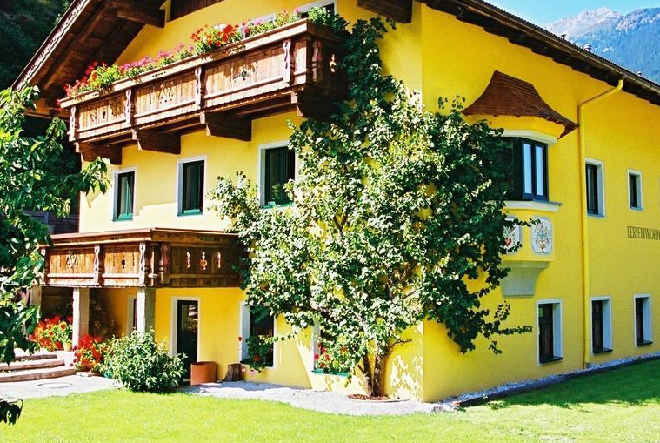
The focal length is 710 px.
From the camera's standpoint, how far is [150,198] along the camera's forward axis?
62.0ft

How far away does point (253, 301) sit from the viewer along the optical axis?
14.7 metres

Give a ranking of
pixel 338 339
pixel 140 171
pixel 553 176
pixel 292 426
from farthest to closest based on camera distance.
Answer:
pixel 140 171 > pixel 553 176 > pixel 338 339 > pixel 292 426

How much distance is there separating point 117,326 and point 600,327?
12506 mm

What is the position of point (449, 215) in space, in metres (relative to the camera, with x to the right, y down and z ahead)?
(2.14, -0.11, 12.86)

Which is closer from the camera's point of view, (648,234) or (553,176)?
(553,176)

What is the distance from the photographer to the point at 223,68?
14.6 meters

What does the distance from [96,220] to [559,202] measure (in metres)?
12.9

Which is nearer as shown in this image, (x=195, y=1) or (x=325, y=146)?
(x=325, y=146)

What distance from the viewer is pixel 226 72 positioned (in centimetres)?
1453

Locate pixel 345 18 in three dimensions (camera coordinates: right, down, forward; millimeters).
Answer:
(316, -4098, 14356)

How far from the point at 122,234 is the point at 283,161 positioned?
3.73 metres

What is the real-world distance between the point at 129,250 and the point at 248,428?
5.42m

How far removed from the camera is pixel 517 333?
1471cm

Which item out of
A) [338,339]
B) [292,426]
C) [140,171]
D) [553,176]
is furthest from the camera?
[140,171]

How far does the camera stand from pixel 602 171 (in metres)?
18.0

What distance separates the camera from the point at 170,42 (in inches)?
758

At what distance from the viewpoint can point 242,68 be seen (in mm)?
14188

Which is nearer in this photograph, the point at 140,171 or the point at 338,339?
the point at 338,339

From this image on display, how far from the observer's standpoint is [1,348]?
211 inches

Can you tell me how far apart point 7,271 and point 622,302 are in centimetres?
1640

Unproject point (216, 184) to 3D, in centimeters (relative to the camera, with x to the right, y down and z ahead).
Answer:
(-261, -85, 1649)

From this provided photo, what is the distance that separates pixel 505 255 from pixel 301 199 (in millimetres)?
4149
